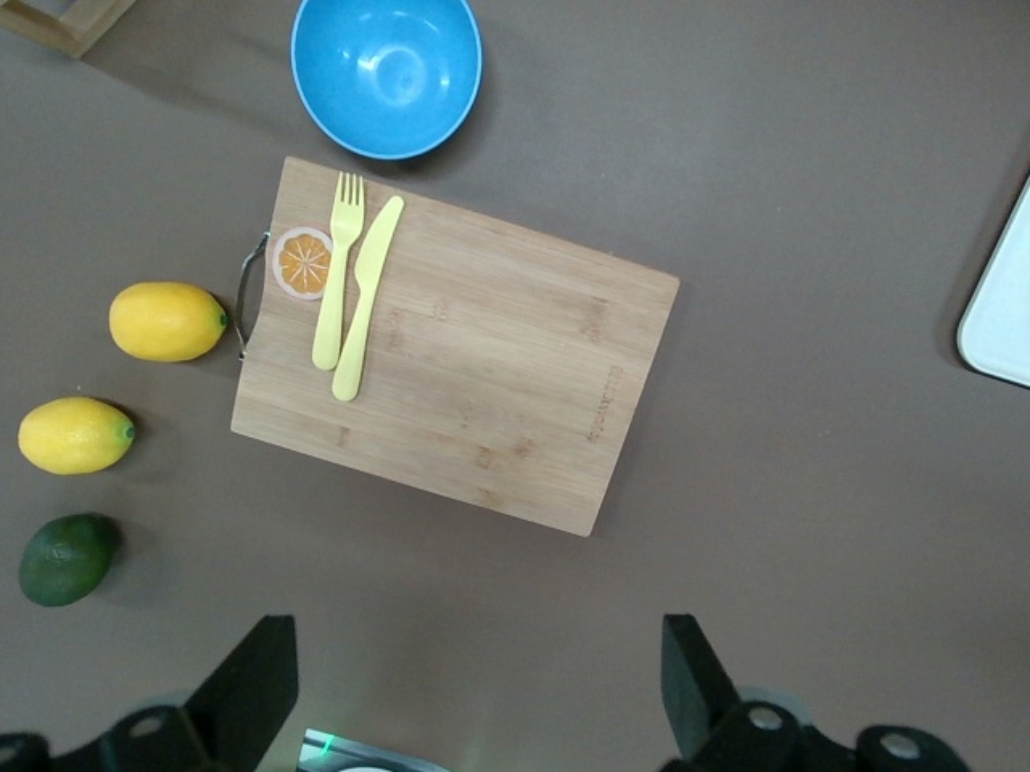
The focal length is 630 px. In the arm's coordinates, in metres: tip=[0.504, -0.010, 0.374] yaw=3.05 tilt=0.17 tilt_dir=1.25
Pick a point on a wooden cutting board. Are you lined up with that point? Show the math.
Wooden cutting board: at (512, 338)
Going straight down, the gripper lands at: (525, 355)
Gap right in the image ≈ -0.010 m
Gap up in the image ≈ 0.014 m
Image right, in the arm's axes = (cos(yaw), sin(yaw)) = (cos(3.05), sin(3.05)) = (-0.996, 0.091)
Image up, in the arm's axes = (-sin(yaw), cos(yaw)) = (-0.091, -0.996)
Move = gap right · image right + gap up · image up = -0.010 · (-0.996, 0.091) + 0.014 · (-0.091, -0.996) = (0.009, -0.015) m
New position = tip + move = (0.504, -0.010) + (0.009, -0.015) = (0.513, -0.025) m
Length of the move = √(0.009² + (-0.015)²) = 0.017 m
Lined up (within 0.02 m)? 0.017 < 0.02, so yes
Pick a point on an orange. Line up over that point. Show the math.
Orange: at (301, 253)
Going straight down, the gripper lands at: (525, 355)
Gap right in the image ≈ -0.179 m
Gap up in the image ≈ 0.086 m
Image right, in the arm's axes = (cos(yaw), sin(yaw)) = (cos(3.05), sin(3.05)) = (-0.996, 0.091)
Image up, in the arm's axes = (-sin(yaw), cos(yaw)) = (-0.091, -0.996)
Move = gap right · image right + gap up · image up = -0.179 · (-0.996, 0.091) + 0.086 · (-0.091, -0.996) = (0.170, -0.102) m
New position = tip + move = (0.504, -0.010) + (0.170, -0.102) = (0.674, -0.112) m
Length of the move = √(0.170² + (-0.102)²) = 0.198 m
Lined up to begin with (within 0.02 m)? 0.198 ≥ 0.02, so no
